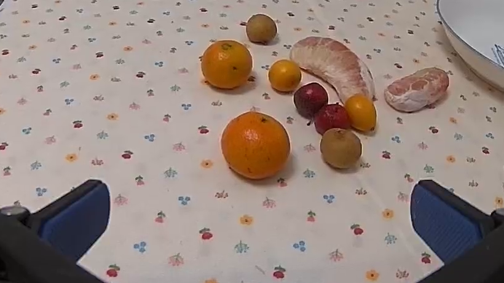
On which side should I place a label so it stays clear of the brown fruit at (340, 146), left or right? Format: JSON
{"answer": "left"}
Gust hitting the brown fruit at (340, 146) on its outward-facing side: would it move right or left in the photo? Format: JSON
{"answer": "left"}
